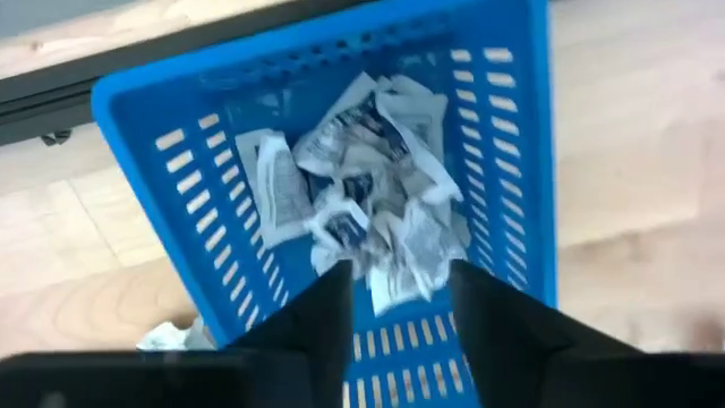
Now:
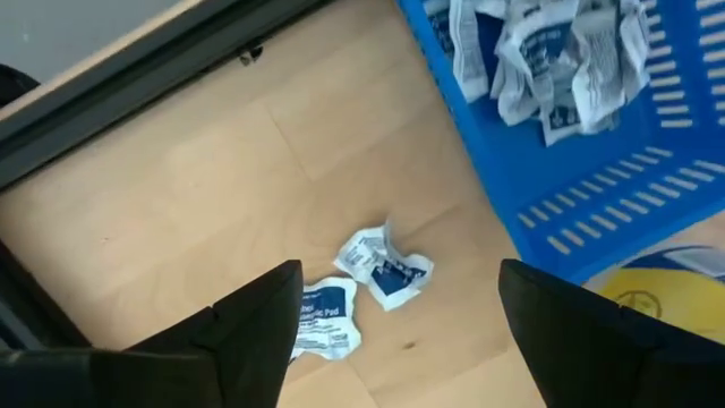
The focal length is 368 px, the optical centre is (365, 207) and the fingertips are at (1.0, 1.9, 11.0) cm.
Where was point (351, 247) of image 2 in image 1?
[157, 334]
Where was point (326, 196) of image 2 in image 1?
[137, 284]
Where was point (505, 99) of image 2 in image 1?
[318, 253]
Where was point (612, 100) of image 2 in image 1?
[413, 287]
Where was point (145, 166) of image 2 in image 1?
out of view
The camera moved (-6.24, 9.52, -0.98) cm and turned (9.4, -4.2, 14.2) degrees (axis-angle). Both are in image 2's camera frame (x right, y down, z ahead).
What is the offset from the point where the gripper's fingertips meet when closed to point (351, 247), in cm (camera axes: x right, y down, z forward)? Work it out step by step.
In image 1: (157, 334)
Lens distortion: small
With the camera's turn undone = (157, 334) rotated by (-9.4, 4.2, -14.2) degrees = (222, 447)
Parallax in y = 447 − 247 = 200 px
Pixels from centre = 447 − 207 = 240 px
Depth = (focal length × move down − pixels from centre × move ahead) / parallax = (368 × 9.52 − 240 × (-0.98)) / 200 = (3503.36 − (-235.2)) / 200 = 3738.56 / 200 = 18.7 cm
Right of the camera = (x − centre x) × depth / focal length = (351 − 365) × 18.7 / 368 = -0.7 cm
Down from the camera = (y − centre y) × depth / focal length = (247 − 207) × 18.7 / 368 = 2.0 cm
From the fingertips = (right, down, depth) − fingertips = (-0.7, 2.0, 18.7) − (1.0, 1.9, 11.0) = (-1.7, 0.1, 7.7) cm
Between the fingers? no
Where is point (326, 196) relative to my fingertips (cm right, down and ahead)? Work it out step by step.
In image 1: (137, 284)
Lens distortion: small
With the camera's turn undone = (137, 284) rotated by (-9.4, 4.2, -14.2) degrees = (194, 397)
Parallax in y = 397 − 196 = 201 px
Pixels from centre = 397 − 207 = 190 px
Depth = (focal length × move down − pixels from centre × move ahead) / parallax = (368 × 9.52 − 190 × (-0.98)) / 201 = (3503.36 − (-186.2)) / 201 = 3689.56 / 201 = 18.4 cm
Right of the camera = (x − centre x) × depth / focal length = (326 − 365) × 18.4 / 368 = -1.9 cm
Down from the camera = (y − centre y) × depth / focal length = (196 − 207) × 18.4 / 368 = -0.5 cm
From the fingertips = (right, down, depth) − fingertips = (-1.9, -0.5, 18.4) − (1.0, 1.9, 11.0) = (-2.9, -2.4, 7.4) cm
Between the fingers? no
